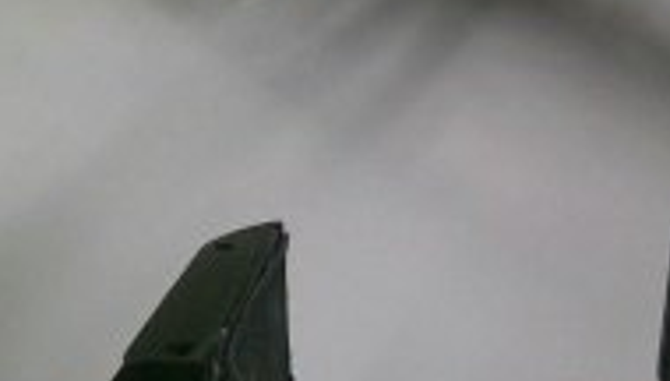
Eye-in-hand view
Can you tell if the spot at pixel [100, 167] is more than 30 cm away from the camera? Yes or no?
No

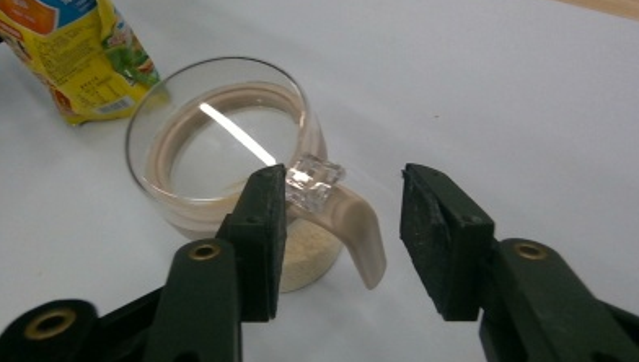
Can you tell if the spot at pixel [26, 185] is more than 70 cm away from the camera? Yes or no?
No

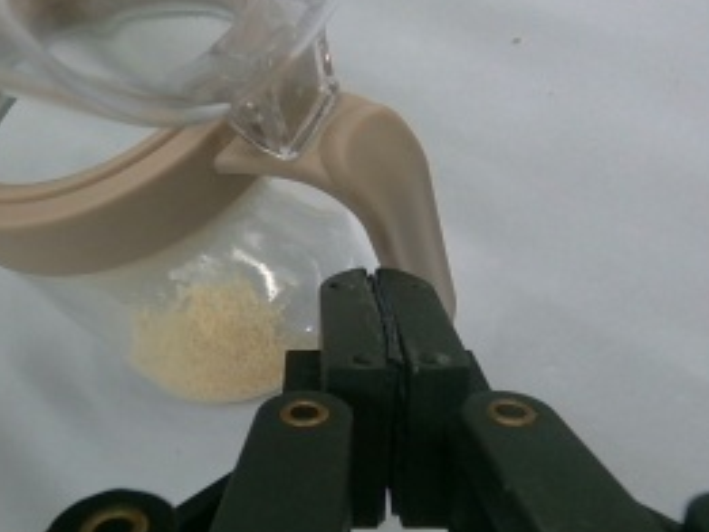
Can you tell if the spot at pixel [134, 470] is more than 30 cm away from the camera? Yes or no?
No

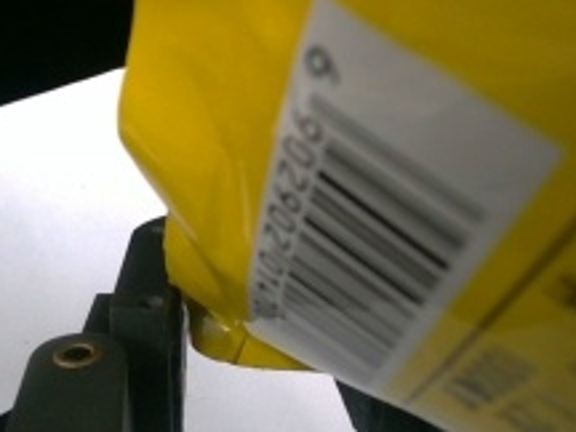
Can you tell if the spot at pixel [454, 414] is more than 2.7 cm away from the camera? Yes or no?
Yes

